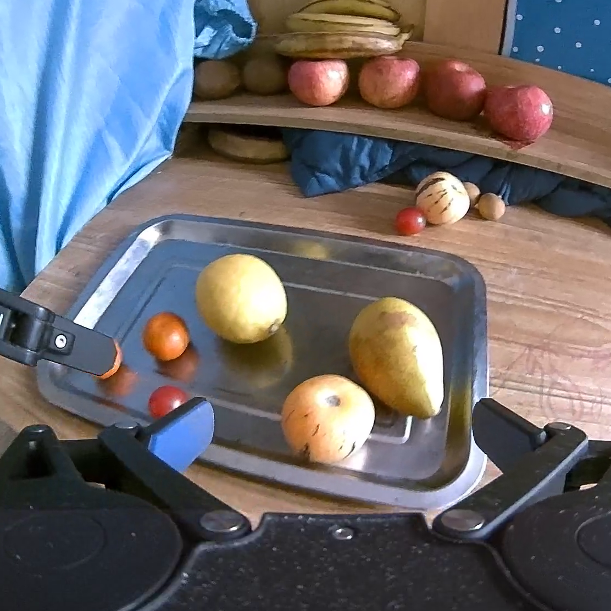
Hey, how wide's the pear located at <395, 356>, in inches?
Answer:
About 2.1 in.
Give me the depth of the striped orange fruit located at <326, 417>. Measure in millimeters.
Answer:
About 198 mm.
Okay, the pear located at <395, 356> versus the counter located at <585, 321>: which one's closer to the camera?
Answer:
The pear.
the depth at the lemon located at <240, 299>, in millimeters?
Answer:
About 244 mm.
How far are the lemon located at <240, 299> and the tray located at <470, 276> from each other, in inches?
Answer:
About 6.8 in.
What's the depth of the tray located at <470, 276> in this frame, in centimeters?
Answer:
About 30.5 cm.
